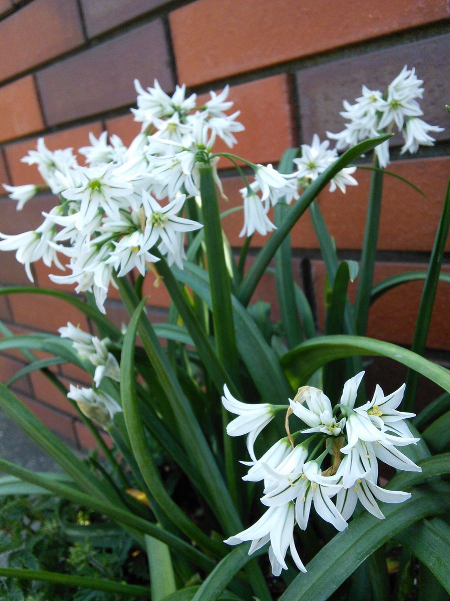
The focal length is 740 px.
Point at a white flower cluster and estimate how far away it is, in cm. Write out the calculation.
Pixel: (321, 462)
Opposite edges: (225, 541), (404, 388)
Size in the image = sqrt((404 - 225)**2 + (541 - 388)**2) = 235 px
Real size ~ 8.1 cm
Depth = focal length * real size / size in the image = 740 * 8.1 / 235 = 25.5 cm
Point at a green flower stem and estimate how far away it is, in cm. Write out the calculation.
Pixel: (221, 309)
Opposite edges: (209, 168), (237, 504)
Size in the image = sqrt((237 - 209)**2 + (504 - 168)**2) = 337 px
Real size ~ 15.2 cm
Depth = focal length * real size / size in the image = 740 * 15.2 / 337 = 33.4 cm
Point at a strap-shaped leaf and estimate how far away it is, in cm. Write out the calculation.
Pixel: (297, 214)
Opposite edges: (237, 296), (385, 134)
Size in the image = sqrt((385 - 237)**2 + (296 - 134)**2) = 219 px
Real size ~ 10.1 cm
Depth = focal length * real size / size in the image = 740 * 10.1 / 219 = 34.1 cm
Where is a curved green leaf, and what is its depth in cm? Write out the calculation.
Pixel: (143, 443)
Opposite edges: (132, 313), (204, 548)
Size in the image = sqrt((204 - 132)**2 + (548 - 313)**2) = 246 px
Real size ~ 10.6 cm
Depth = focal length * real size / size in the image = 740 * 10.6 / 246 = 31.9 cm
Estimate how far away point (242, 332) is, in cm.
35.6
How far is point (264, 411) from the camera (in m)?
0.275
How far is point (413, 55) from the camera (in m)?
0.408
